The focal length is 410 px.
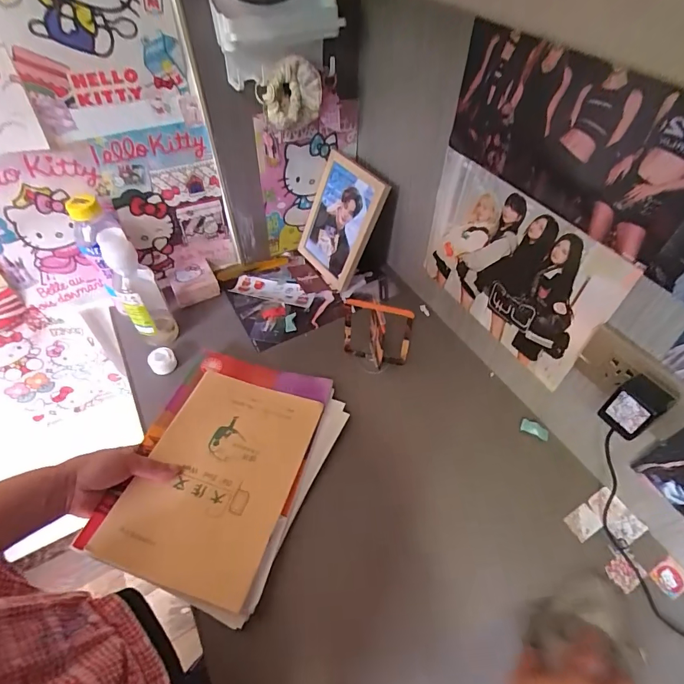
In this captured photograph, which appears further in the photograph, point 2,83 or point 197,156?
point 197,156

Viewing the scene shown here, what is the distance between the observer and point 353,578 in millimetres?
533

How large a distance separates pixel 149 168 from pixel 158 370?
0.963 feet

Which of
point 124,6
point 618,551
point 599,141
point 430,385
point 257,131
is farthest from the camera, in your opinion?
point 430,385

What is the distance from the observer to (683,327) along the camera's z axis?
0.362 metres

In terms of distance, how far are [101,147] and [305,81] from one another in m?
0.283

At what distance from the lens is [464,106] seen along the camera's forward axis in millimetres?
482

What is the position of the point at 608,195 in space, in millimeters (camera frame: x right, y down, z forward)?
(248, -136, 376)

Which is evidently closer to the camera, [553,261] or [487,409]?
[553,261]

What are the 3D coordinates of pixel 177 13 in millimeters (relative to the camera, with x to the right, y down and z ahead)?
(-196, -392, 485)

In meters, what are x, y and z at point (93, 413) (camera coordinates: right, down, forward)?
(-0.523, 0.151, 0.853)

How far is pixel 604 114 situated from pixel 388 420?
45.9cm

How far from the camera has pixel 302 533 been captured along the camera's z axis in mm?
575

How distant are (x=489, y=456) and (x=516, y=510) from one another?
0.258 ft

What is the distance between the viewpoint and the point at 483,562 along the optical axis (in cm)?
51.0

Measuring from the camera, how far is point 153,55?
1.536 feet

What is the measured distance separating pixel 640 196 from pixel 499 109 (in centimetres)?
17.6

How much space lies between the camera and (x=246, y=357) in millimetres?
666

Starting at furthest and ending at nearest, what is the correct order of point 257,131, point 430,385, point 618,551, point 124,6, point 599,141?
point 430,385 → point 257,131 → point 618,551 → point 124,6 → point 599,141

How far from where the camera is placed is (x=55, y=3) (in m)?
0.405

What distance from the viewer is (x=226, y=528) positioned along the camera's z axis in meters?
0.469

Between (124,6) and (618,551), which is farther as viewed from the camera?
(618,551)

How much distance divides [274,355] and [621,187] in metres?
0.498
